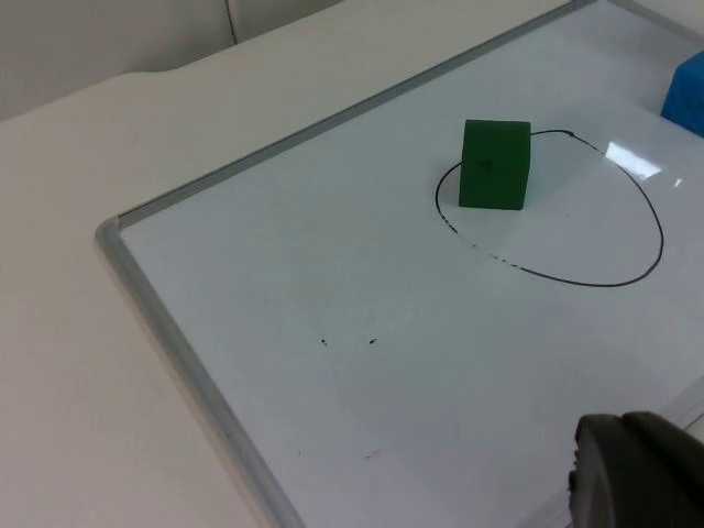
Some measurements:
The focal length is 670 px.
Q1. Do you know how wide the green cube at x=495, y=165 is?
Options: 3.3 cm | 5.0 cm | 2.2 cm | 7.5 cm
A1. 5.0 cm

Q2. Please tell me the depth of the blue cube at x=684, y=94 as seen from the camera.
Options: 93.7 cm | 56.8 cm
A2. 56.8 cm

